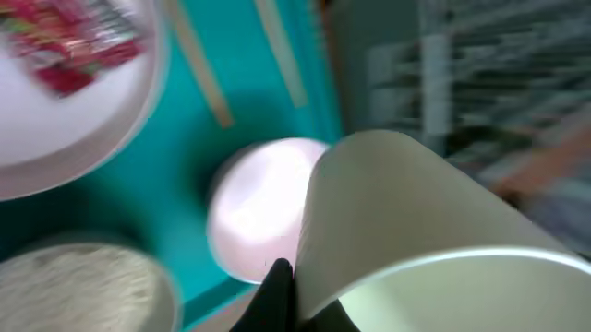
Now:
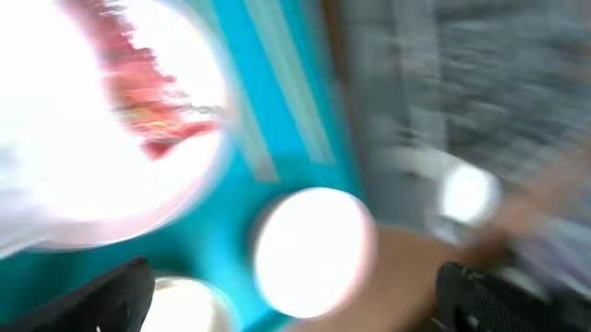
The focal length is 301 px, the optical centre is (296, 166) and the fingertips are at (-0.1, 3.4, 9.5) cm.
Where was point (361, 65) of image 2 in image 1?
out of view
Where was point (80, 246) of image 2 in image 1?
out of view
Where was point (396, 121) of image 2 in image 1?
[401, 56]
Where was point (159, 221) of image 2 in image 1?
[85, 171]
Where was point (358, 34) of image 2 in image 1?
out of view
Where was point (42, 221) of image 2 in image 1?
out of view
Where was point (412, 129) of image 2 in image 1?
[421, 69]
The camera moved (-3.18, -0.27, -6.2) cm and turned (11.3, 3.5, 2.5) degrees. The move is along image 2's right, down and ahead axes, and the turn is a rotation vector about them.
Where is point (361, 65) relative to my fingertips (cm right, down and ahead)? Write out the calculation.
In image 1: out of view, so can't triangulate
Estimated depth: about 29.2 cm
Right of the camera = (x - centre x) * depth / focal length = (361 - 296) * 29.2 / 301 = 6.3 cm
Down from the camera = (y - centre y) * depth / focal length = (65 - 166) * 29.2 / 301 = -9.8 cm
Offset = (right, down, depth) - fingertips = (6.3, -9.8, 29.2) - (-0.1, 3.4, 9.5) = (6.4, -13.2, 19.7) cm
Would the fingertips close on that exact spot? no
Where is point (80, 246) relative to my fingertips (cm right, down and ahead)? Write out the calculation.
In image 1: out of view, so can't triangulate
Estimated depth: about 20.3 cm
Right of the camera: about -14.8 cm
Down from the camera: about 5.5 cm
Offset = (right, down, depth) - fingertips = (-14.8, 5.5, 20.3) - (-0.1, 3.4, 9.5) = (-14.7, 2.1, 10.8) cm
Would the fingertips close on that exact spot? no
